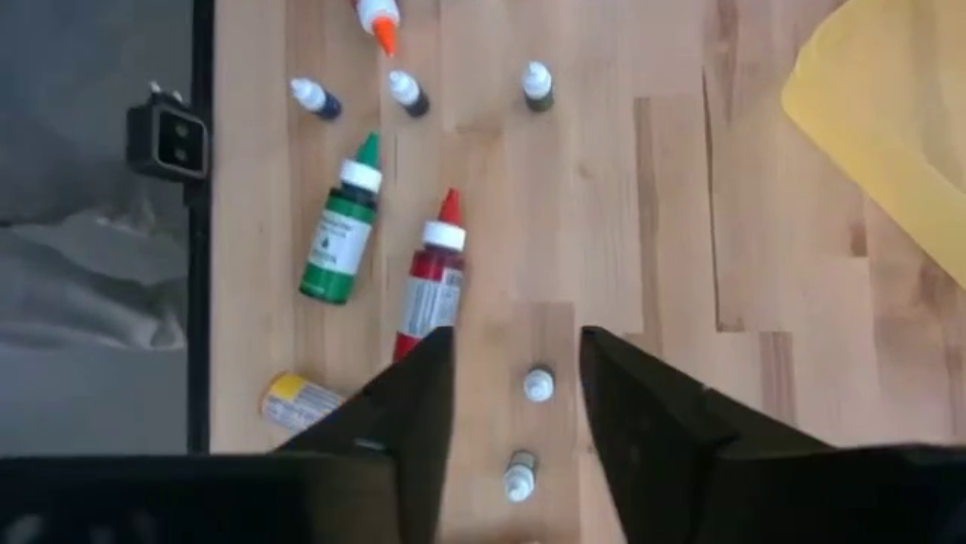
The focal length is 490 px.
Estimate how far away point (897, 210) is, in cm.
29.0
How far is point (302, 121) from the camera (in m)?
0.370
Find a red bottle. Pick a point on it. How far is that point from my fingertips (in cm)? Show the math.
Where the fingertips would meet: pixel (528, 354), depth ≈ 10.9 cm
Red bottle: pixel (430, 309), depth ≈ 30.9 cm
Ahead = object depth − fingertip depth = 30.9 − 10.9 = 20.0 cm
Right of the fingertips ≈ -4.1 cm
Down from the fingertips ≈ 0.6 cm
Straight-line distance = √(ahead² + right² + down²) = √(20.0² + (-4.1)² + 0.6²) = 20.4 cm
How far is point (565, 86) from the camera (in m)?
0.333
